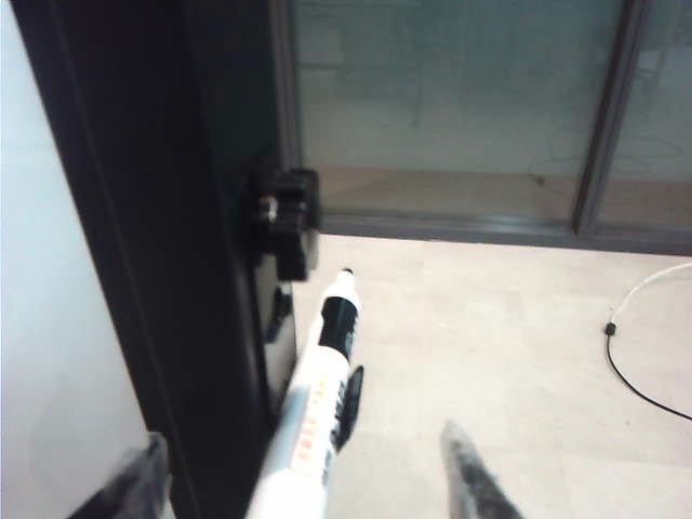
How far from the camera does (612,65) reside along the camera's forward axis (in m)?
1.55

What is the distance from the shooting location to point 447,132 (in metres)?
1.73

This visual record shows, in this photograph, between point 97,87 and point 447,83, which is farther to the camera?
point 447,83

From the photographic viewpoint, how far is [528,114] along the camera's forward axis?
1666 millimetres

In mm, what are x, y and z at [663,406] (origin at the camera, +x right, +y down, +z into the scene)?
(772, 367, 1224)

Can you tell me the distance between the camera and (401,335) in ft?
4.75

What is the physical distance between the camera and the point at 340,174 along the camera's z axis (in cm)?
186.0

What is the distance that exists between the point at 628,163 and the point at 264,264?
1.92 meters

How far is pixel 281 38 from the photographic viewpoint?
1.59 meters

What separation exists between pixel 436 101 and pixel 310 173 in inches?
66.36

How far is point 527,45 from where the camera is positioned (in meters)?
1.55

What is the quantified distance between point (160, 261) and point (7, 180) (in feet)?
0.13

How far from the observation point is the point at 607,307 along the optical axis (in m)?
1.57

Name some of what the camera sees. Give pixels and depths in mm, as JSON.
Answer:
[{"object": "small black holder", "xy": [348, 406], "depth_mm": 120}, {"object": "black bracket", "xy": [287, 222], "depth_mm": 90}, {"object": "pen", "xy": [319, 400], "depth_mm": 115}]

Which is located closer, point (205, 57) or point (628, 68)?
point (205, 57)

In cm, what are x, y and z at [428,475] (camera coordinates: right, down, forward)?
(16.5, 46.7, 106.2)

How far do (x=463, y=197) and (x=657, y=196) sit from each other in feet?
2.22

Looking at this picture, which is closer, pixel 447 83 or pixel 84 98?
pixel 84 98
